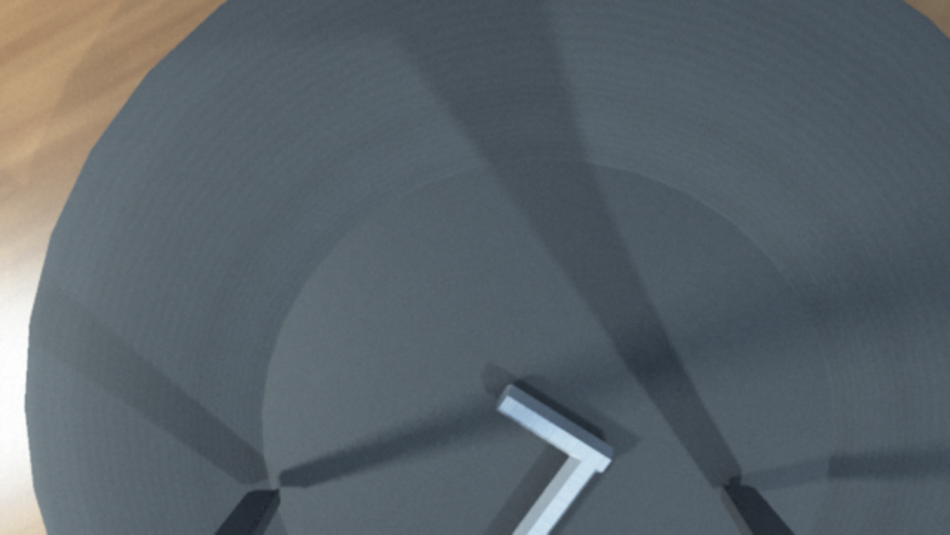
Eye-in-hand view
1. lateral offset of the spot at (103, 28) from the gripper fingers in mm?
left by 91 millimeters
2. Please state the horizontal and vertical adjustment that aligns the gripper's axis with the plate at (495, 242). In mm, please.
left by 1 millimeter, up by 62 millimeters
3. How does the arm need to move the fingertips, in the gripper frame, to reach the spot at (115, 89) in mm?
left by 90 millimeters, up by 97 millimeters, forward by 10 millimeters
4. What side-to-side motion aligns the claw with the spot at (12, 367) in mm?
left by 125 millimeters
